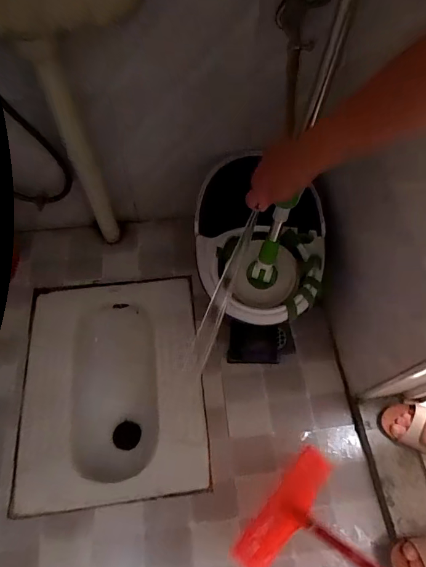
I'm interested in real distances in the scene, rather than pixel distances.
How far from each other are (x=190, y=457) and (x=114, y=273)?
50.8cm

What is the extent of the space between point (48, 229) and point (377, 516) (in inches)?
42.02

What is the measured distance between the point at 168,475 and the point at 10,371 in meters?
0.455

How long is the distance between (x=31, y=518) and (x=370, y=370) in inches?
30.31

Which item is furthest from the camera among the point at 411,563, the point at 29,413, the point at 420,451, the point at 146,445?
the point at 146,445

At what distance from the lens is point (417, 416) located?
0.781 metres

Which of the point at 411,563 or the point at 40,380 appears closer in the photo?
the point at 411,563

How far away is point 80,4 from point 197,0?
22.9 centimetres

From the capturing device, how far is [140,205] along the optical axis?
1.074 metres

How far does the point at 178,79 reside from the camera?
862mm

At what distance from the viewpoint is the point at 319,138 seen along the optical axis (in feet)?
1.396

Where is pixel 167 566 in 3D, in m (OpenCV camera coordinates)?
(-0.091, 0.560, 0.719)

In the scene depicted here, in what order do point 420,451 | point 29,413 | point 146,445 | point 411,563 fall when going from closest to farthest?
1. point 411,563
2. point 420,451
3. point 29,413
4. point 146,445

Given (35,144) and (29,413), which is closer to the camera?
(35,144)

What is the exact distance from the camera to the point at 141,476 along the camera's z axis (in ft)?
2.550

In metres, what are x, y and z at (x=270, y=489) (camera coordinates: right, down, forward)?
(0.124, 0.442, 0.780)

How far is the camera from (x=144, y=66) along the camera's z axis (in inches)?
32.69

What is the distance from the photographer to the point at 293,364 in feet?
2.976

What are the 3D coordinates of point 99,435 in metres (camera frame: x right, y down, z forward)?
(-0.289, 0.386, 0.924)

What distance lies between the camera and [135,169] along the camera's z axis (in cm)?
100.7

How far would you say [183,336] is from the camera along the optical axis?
926 mm

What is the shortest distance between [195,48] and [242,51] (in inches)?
4.01

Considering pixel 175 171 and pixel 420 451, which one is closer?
pixel 420 451
